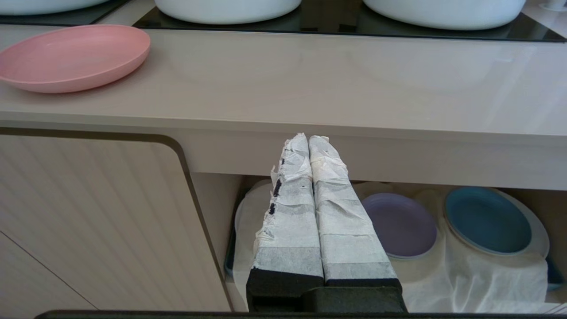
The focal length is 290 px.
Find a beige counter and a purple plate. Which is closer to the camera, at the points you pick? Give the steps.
Beige counter: at (337, 89), depth ≈ 39.2 cm
Purple plate: at (401, 224), depth ≈ 72.2 cm
Depths: 39.2 < 72.2
Answer: beige counter
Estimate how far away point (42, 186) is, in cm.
43.6
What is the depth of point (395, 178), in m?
0.407
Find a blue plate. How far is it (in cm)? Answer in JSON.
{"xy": [487, 219], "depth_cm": 72.6}
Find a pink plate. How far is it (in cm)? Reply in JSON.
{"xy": [73, 56], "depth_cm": 44.7}
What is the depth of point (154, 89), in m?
0.380
